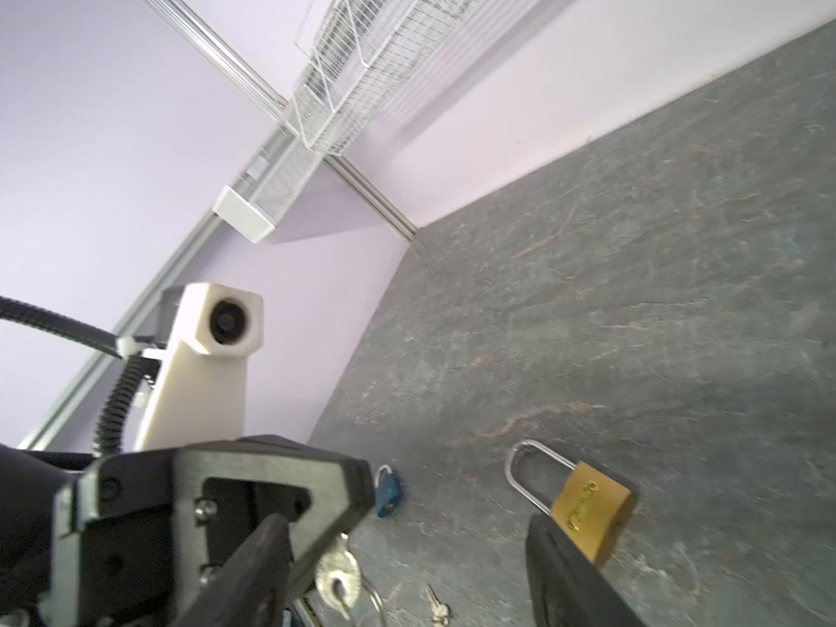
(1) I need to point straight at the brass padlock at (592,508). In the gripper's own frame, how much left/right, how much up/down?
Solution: right by 139 millimetres / down by 157 millimetres
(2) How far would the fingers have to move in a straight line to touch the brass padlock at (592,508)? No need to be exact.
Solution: ~247 millimetres
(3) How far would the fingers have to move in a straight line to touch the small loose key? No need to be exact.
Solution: ~327 millimetres
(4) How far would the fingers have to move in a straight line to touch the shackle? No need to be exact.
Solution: ~308 millimetres
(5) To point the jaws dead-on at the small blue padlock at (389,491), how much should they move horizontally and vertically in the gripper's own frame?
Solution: left by 19 millimetres / down by 305 millimetres
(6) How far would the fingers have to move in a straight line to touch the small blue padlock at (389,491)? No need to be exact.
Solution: ~408 millimetres
